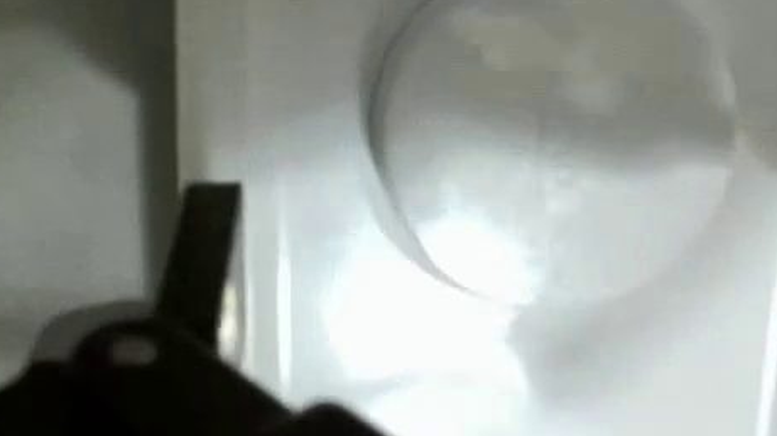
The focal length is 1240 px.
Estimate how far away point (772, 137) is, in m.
0.219
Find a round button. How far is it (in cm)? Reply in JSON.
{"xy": [554, 87], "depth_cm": 20.7}
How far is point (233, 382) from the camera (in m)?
0.110
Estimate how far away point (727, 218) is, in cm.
22.1
